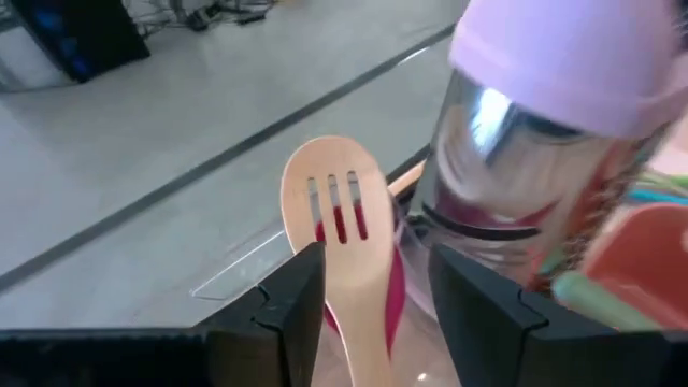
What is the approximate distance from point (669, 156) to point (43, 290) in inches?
68.59

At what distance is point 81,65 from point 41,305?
4.908ft

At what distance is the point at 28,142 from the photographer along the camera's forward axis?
1786 millimetres

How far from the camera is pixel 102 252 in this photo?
1.345 m

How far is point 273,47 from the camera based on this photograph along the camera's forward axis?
2.152 m

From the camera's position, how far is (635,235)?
233 millimetres

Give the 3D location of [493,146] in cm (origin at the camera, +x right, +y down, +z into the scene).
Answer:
(6.0, -2.1, 14.3)

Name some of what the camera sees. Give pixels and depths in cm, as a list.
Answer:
- wooden slotted fork [334,210]: 19.7 cm

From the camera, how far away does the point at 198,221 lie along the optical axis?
1.398 m

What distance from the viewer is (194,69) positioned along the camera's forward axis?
2078mm

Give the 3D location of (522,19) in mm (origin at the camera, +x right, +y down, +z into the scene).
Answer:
(55, -55, 108)

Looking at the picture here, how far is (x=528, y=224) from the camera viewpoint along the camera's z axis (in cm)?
15.3

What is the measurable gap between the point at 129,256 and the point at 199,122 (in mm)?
769

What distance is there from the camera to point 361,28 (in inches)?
87.43

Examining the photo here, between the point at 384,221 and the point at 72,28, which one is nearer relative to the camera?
the point at 384,221

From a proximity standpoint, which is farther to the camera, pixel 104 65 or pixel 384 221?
pixel 104 65

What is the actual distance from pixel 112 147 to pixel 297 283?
201.7 cm

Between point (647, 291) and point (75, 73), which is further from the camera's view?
point (75, 73)
